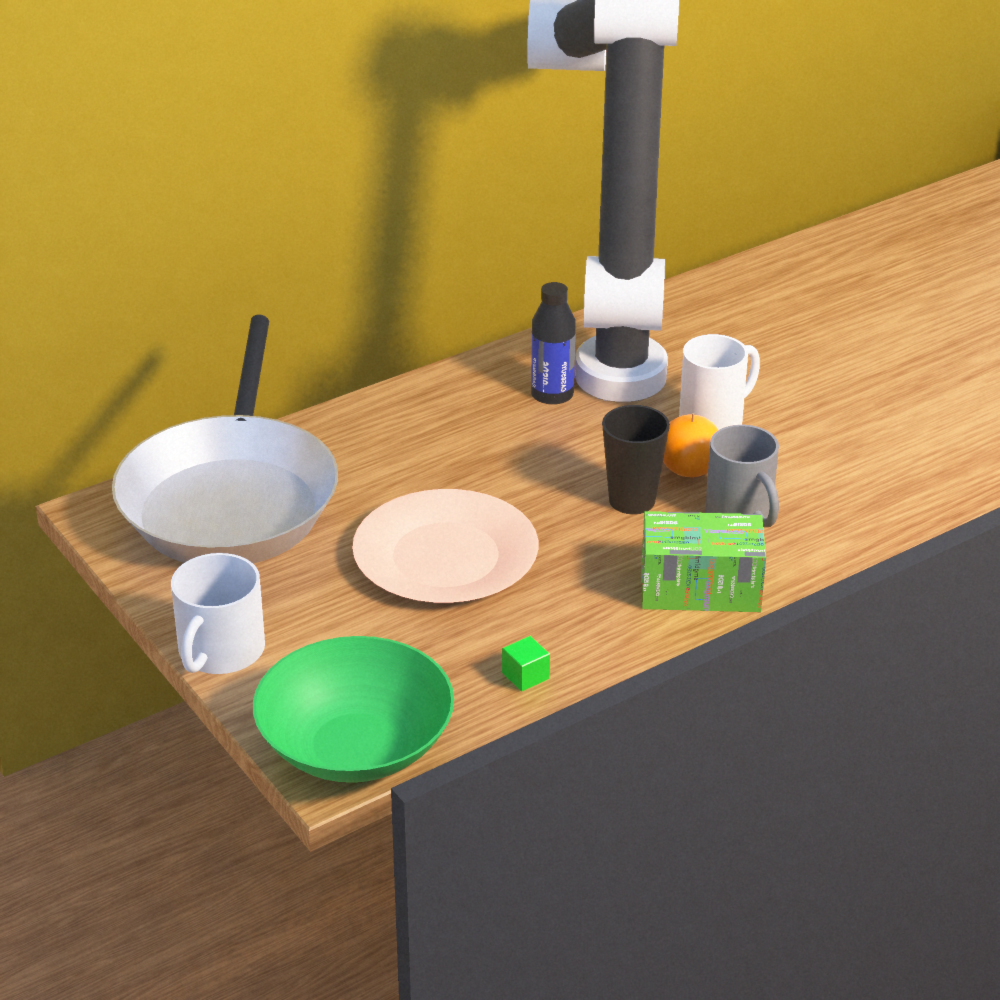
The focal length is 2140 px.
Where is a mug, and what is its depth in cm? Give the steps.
Pixel: (224, 626)
Opposite edges: (213, 553), (223, 673)
Span in pixels = sqrt((223 - 213)^2 + (673 - 553)^2) = 120 px
True span ≈ 11.9 cm
Distance from the camera = focal length * true span / span in pixels = 2140 * 11.9 / 120 = 212.2 cm
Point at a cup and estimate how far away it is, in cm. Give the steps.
Pixel: (634, 456)
Opposite edges: (636, 405), (636, 513)
Span in pixels = 513 - 405 = 108 px
True span ≈ 11.6 cm
Distance from the camera = focal length * true span / span in pixels = 2140 * 11.6 / 108 = 229.9 cm
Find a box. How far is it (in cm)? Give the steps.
Pixel: (703, 561)
Opposite edges: (642, 560), (765, 563)
Span in pixels = sqrt((765 - 642)^2 + (563 - 560)^2) = 123 px
True span ≈ 12.2 cm
Distance from the camera = focal length * true span / span in pixels = 2140 * 12.2 / 123 = 212.3 cm
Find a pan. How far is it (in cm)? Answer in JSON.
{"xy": [227, 478], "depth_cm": 234.8}
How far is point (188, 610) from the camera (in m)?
2.054
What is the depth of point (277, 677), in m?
2.018
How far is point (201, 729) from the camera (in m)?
2.924
